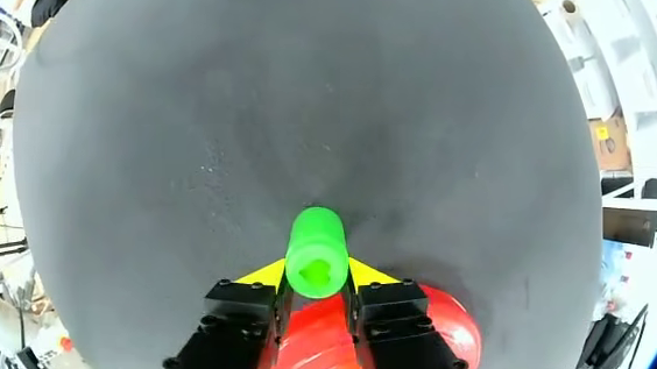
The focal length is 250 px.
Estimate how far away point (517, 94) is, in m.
0.14
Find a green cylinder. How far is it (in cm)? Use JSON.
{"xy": [318, 250], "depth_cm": 7.9}
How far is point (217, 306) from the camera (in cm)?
6.8
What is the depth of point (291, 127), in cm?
13.3
